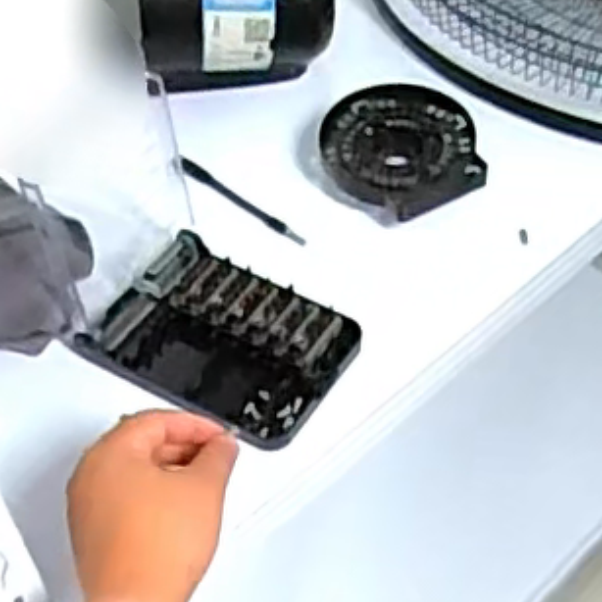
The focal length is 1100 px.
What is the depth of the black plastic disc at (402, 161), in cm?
83.2
